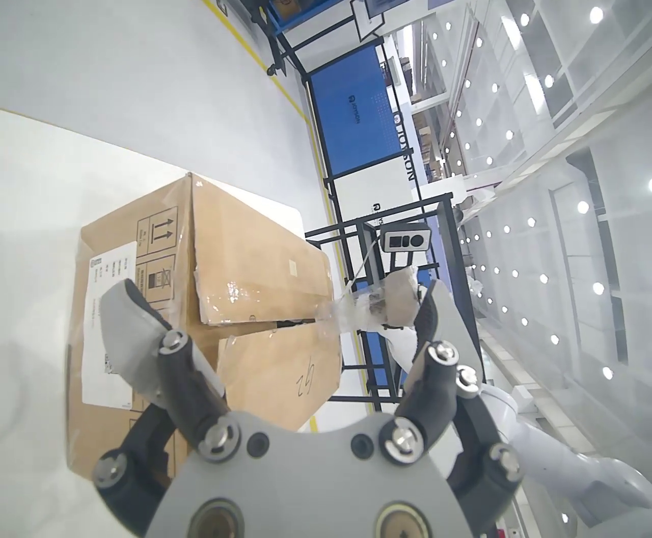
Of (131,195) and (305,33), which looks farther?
(305,33)

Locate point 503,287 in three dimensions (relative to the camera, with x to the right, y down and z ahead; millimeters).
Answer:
(4108, 304, 5081)

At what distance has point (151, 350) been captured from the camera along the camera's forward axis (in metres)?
0.076

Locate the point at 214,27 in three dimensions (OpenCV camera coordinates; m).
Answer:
(-0.669, -1.690, 1.552)

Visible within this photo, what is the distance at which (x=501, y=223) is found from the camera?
5.067 metres

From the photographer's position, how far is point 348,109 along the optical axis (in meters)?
2.986

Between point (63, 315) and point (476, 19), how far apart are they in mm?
5642

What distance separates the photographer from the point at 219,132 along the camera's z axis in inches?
56.39

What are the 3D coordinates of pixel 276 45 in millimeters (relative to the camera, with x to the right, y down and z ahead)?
(-343, -2217, 2254)

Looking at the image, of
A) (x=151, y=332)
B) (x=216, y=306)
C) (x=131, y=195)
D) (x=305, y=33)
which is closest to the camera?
(x=151, y=332)

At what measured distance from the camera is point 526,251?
4537mm

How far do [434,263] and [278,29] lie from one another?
299.3 cm

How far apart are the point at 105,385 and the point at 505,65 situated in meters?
5.625

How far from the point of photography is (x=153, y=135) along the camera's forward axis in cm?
101.6

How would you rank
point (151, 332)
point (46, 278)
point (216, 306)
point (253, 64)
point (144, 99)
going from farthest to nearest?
point (253, 64) > point (144, 99) > point (46, 278) > point (216, 306) > point (151, 332)

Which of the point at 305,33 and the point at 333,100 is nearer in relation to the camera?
the point at 305,33

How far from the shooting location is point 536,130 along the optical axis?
11.060 feet

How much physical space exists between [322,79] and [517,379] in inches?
233.74

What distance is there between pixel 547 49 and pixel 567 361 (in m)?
4.973

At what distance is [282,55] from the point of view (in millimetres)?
2460

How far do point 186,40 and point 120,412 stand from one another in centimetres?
189.7

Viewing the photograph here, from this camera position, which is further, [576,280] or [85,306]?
[576,280]

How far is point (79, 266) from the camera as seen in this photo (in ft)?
0.754
